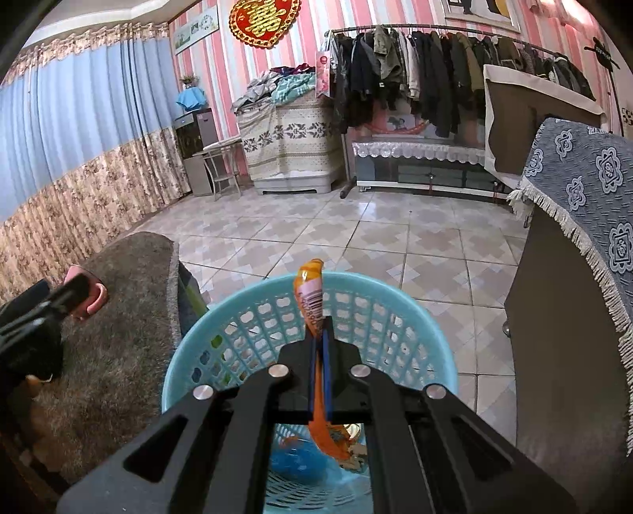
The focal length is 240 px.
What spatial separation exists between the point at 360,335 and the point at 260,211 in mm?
1693

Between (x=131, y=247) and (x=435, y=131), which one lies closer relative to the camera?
(x=131, y=247)

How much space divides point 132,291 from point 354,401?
1.216 ft

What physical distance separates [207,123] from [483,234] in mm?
2853

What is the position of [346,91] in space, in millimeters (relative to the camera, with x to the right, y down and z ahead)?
(192, -1120, 1339)

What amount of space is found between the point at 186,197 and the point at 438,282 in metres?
2.989

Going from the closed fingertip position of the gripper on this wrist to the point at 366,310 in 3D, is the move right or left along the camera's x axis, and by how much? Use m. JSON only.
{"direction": "right", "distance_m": 0.055}

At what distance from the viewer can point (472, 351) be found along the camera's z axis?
2.113ft

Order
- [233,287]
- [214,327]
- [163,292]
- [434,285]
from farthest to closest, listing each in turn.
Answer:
[233,287]
[434,285]
[163,292]
[214,327]

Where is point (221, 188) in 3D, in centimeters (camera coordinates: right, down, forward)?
(-111.1, -82.2, 258.8)

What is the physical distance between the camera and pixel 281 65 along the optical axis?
1.774 m

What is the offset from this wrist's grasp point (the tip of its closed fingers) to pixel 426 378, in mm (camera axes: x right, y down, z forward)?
(98, 72, 59)

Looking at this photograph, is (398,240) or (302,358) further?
(398,240)

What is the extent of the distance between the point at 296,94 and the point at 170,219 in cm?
171.2

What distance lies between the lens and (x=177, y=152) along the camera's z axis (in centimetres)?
242.6

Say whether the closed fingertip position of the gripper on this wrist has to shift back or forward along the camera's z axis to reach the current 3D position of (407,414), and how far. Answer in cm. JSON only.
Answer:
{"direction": "back", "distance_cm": 6.7}

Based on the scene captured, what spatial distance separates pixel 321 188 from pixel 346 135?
49.9cm

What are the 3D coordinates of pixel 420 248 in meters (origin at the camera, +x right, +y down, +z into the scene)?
(0.522, -0.057, 1.158)

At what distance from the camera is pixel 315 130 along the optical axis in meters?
1.661

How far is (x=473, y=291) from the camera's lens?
0.854 metres

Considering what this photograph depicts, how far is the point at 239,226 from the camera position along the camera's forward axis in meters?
1.670

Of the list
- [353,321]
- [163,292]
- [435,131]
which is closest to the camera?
[353,321]

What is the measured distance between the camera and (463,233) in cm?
121.0

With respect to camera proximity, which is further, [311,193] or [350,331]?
[311,193]

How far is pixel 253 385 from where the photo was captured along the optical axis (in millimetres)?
69

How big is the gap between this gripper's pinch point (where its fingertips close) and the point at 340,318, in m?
0.173

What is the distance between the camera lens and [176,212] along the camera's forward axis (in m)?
2.321
